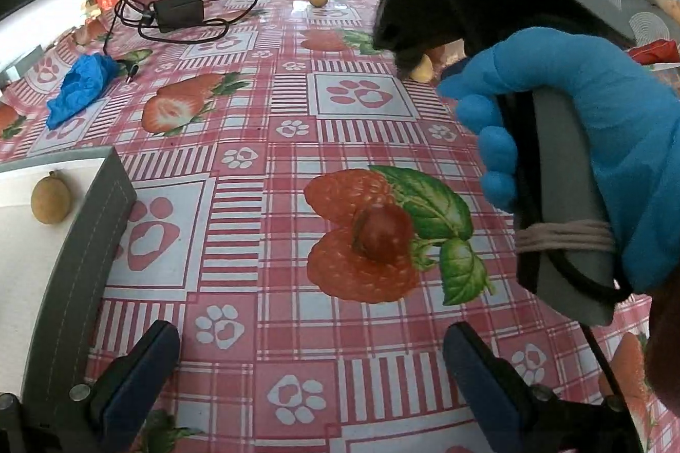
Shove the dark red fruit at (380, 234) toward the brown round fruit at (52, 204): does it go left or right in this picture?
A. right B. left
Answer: B
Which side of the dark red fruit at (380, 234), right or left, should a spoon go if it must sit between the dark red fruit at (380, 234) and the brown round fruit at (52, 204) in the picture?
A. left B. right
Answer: A
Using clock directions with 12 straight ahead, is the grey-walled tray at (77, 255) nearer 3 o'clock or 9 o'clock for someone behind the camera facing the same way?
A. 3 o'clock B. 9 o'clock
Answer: B
